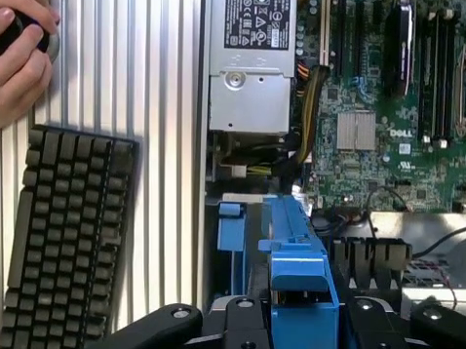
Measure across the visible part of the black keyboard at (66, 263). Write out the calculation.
Physical span ≈ 12.0 cm
Opposite edges: (12, 255), (115, 271)
Span in pixels = √((115 − 12)² + (271 − 255)²) = 104 px
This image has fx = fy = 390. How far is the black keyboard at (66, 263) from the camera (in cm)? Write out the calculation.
Distance = focal length × physical span / span in pixels = 390 × 12.0 / 104 = 45.0 cm
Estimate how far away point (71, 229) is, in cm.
43.9
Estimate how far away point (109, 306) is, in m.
0.456
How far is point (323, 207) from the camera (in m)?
0.456
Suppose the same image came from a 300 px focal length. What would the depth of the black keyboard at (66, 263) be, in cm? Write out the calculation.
Distance = focal length × physical span / span in pixels = 300 × 12.0 / 104 = 34.6 cm
